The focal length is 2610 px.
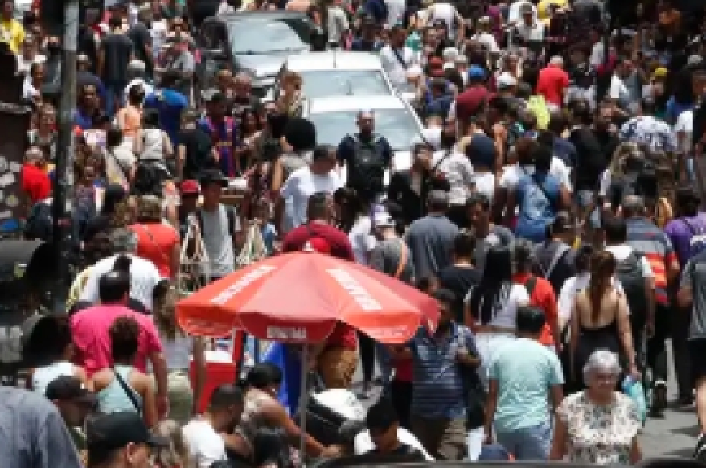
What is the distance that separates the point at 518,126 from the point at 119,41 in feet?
25.3

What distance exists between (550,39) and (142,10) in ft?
21.4

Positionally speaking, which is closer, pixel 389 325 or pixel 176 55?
pixel 389 325

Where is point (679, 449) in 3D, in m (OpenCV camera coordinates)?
(2.30, 1.52, 18.36)

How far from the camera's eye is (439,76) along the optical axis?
35745mm

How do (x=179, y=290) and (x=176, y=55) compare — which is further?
(x=176, y=55)

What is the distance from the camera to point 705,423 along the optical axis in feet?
59.5

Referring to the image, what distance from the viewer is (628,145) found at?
84.1 feet

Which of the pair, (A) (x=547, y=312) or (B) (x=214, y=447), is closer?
(B) (x=214, y=447)

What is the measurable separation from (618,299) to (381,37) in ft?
75.0

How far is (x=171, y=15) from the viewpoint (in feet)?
146

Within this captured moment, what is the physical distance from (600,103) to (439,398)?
51.1 feet

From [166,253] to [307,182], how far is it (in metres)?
4.47

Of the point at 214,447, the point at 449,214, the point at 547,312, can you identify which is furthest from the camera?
the point at 449,214

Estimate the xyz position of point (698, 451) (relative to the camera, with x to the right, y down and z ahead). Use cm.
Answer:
(213, 134, 1602)

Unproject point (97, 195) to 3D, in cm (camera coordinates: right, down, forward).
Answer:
(-246, -37, 2528)

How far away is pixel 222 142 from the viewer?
102ft

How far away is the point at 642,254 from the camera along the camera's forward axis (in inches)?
797

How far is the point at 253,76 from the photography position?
36.1 metres

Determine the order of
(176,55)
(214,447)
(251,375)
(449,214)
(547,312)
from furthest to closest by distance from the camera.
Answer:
(176,55) → (449,214) → (547,312) → (251,375) → (214,447)

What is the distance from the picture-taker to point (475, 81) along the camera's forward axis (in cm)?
3186

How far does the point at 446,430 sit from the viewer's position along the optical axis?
53.1ft

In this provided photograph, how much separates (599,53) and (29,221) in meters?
16.2
